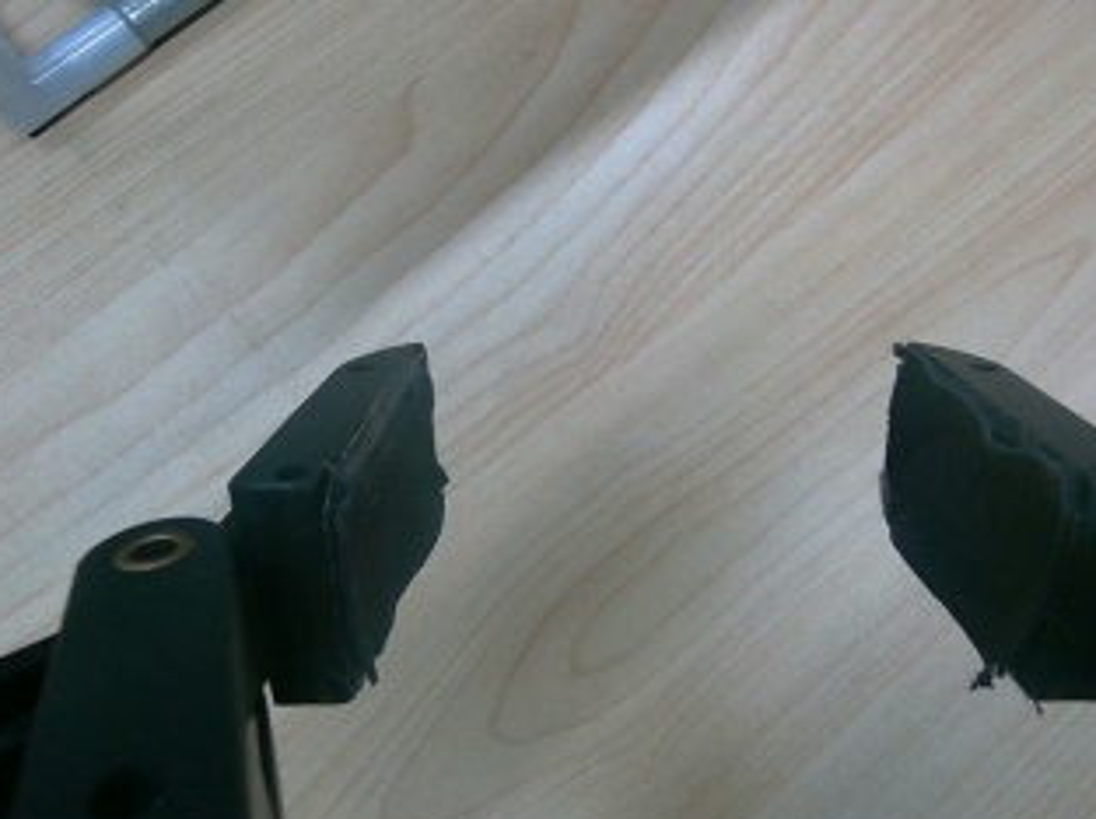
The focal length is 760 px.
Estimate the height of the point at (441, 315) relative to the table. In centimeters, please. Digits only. 0.0
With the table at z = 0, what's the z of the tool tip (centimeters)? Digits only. 6.2
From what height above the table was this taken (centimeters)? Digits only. 16.8
